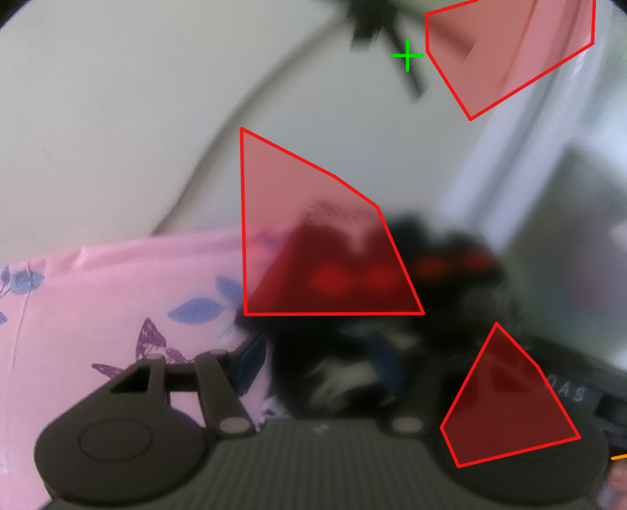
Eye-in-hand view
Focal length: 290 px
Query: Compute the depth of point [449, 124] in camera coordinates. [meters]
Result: About 0.294 metres
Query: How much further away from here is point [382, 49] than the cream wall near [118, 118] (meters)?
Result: About 0.050 metres
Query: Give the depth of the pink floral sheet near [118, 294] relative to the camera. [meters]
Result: About 0.200 metres
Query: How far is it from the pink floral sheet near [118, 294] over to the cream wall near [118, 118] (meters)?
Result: About 0.138 metres
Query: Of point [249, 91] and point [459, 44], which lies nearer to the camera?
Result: Point [249, 91]
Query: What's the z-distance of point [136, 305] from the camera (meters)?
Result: About 0.200 metres
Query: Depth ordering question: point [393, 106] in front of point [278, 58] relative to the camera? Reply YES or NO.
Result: NO
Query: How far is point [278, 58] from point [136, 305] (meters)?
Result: About 0.218 metres
